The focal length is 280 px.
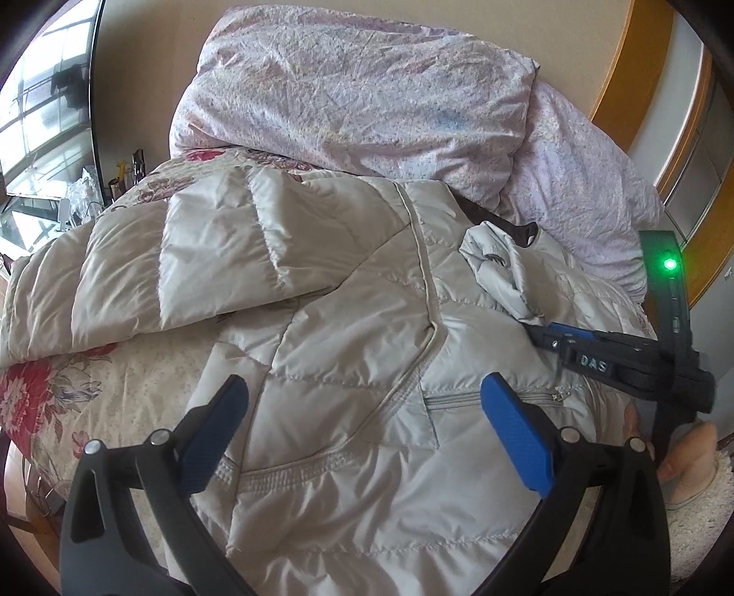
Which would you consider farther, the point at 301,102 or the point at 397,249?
the point at 301,102

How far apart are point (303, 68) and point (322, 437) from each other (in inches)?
20.76

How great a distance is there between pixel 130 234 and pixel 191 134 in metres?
0.309

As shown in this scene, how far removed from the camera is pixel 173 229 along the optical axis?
8.57 inches

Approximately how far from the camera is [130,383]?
0.465 ft

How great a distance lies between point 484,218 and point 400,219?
16.2cm

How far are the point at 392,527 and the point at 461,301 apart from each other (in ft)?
0.659

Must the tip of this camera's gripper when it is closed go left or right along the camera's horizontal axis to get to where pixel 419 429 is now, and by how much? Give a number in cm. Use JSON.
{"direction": "right", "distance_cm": 3.4}

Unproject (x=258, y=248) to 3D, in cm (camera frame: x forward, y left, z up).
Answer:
(21.0, 8.4, 4.0)

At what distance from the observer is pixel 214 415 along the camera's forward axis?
3.13 inches

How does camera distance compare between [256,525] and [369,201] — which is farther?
[369,201]

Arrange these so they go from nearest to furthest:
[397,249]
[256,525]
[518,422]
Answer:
[518,422], [256,525], [397,249]

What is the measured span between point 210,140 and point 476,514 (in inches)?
23.78

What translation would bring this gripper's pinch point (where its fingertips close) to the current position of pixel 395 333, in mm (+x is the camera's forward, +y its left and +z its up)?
(67, -21, 11)

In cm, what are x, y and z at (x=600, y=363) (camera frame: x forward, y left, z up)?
(15.0, -17.4, -4.8)

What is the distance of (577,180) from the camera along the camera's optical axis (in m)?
0.400

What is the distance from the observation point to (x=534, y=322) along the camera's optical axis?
216 mm

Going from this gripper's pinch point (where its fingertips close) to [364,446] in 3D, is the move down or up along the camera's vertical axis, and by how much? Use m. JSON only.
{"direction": "down", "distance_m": 0.051}

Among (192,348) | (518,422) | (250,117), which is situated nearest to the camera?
(518,422)

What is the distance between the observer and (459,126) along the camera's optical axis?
1.288 ft

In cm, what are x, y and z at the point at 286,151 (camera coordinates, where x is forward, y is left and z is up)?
(40.6, 12.9, 24.3)

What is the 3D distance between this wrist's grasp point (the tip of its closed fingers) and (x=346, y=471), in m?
0.063

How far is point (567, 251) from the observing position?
471mm

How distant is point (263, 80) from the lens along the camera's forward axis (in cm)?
35.4

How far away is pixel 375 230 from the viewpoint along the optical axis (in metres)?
0.298

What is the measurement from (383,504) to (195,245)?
23.1 cm

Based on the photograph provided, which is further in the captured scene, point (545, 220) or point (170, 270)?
point (545, 220)
